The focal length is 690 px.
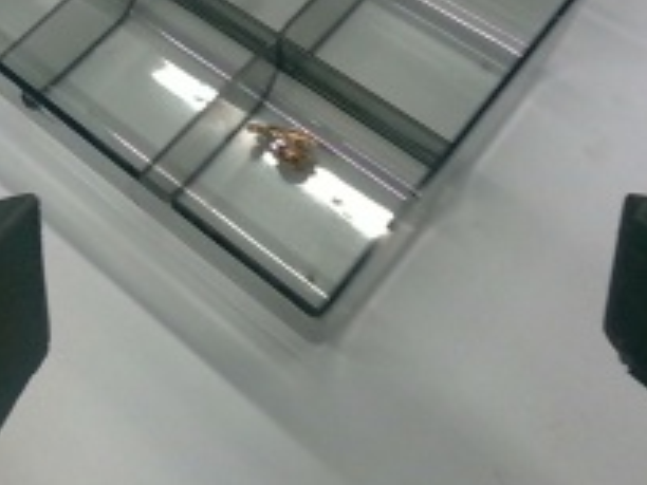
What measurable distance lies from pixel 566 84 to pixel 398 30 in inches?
2.15

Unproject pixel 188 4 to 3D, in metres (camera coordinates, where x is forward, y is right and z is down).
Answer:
(0.214, -0.043, -0.077)

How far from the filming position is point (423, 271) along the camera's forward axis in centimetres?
19.3

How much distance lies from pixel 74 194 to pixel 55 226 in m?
0.011

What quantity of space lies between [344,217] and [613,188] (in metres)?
0.078

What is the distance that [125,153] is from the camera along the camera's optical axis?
20.3cm

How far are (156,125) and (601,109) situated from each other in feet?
0.444

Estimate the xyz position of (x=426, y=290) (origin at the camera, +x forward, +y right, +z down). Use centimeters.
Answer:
(19.1, 2.7, 1.2)

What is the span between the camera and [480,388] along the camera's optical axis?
18.2 centimetres

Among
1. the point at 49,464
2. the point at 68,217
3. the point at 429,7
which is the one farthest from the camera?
the point at 429,7

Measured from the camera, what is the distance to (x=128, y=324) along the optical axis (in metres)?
0.186

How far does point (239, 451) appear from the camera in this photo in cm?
17.6

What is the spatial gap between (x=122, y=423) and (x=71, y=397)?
0.051 feet

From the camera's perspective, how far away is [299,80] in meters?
0.210

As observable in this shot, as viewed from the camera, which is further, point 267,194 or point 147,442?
point 267,194

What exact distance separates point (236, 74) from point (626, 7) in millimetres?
132

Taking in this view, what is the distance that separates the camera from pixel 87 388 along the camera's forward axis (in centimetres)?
18.0

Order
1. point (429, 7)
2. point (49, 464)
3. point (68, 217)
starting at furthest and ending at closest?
point (429, 7) > point (68, 217) > point (49, 464)

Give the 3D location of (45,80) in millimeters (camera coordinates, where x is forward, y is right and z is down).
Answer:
(210, -89, -52)

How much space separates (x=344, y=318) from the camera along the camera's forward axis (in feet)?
0.618

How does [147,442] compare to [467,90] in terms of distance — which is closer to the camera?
[147,442]

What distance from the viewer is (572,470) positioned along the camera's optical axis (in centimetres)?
17.6

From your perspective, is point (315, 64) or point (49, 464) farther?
point (315, 64)
